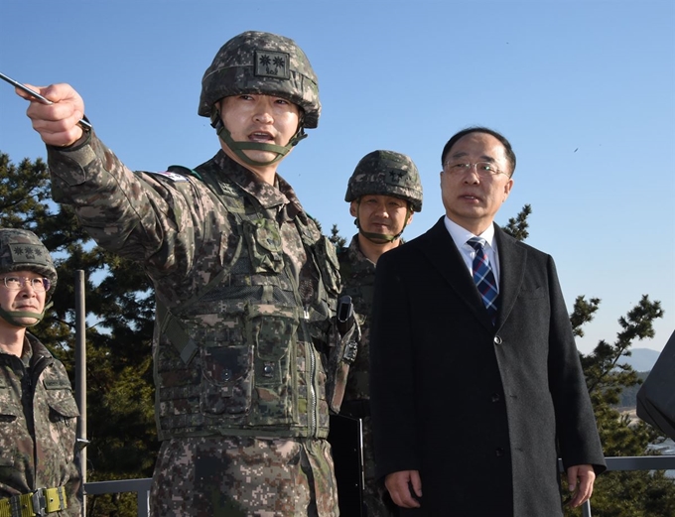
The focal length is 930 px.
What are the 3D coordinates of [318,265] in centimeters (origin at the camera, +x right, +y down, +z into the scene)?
(-8, 3, 407)

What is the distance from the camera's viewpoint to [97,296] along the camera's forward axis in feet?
76.4

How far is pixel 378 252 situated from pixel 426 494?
259 cm

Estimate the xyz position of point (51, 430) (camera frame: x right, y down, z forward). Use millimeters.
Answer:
(-1847, 1108, 6020)

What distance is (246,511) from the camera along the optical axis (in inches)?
136

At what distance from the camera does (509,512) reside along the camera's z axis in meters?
3.84

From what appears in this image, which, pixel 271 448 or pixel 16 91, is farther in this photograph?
pixel 271 448

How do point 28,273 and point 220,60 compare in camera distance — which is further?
point 28,273

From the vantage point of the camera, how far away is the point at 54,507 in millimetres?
5766

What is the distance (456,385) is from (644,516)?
1968cm

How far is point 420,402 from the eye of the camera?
13.4 ft

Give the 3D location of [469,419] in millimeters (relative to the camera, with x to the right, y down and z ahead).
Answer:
(558, 683, 3961)

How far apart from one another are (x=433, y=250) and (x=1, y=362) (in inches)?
124

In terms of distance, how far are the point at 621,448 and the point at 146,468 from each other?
11446 mm

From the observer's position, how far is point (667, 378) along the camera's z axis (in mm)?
2184

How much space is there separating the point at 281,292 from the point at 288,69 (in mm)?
1030

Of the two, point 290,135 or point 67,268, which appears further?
point 67,268

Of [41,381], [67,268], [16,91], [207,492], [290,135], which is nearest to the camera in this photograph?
[16,91]

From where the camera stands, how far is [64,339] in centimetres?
2327

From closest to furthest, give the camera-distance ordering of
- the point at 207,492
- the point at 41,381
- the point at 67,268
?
the point at 207,492 < the point at 41,381 < the point at 67,268

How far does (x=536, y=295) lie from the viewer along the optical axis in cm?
430

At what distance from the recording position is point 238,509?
344cm

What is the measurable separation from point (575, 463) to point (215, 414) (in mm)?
1677
